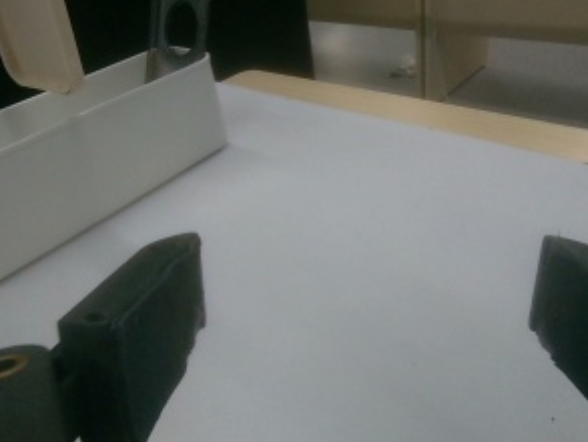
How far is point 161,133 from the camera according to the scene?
0.41 m

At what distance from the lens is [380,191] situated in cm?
36.5

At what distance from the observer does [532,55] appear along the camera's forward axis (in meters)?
2.17

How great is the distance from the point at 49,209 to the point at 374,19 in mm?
1784

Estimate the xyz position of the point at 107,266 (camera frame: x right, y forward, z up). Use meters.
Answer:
(-0.146, 0.355, -0.036)

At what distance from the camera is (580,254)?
0.08m

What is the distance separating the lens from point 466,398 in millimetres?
216

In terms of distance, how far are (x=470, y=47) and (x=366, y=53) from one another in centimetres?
72.4

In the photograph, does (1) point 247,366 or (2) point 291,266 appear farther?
(2) point 291,266

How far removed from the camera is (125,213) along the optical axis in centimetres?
40.9

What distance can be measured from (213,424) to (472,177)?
0.891 ft

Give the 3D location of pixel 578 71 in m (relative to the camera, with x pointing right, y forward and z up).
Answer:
(1.331, 1.937, 0.700)

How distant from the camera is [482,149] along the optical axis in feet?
1.27

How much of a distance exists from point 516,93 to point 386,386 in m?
2.02

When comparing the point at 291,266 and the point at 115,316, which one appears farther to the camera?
the point at 291,266

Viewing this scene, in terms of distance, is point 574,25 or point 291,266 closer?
point 291,266

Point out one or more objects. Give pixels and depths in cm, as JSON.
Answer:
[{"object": "beige plastic phone case", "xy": [29, 33], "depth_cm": 34.1}]

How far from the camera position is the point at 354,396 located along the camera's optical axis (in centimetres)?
22.9
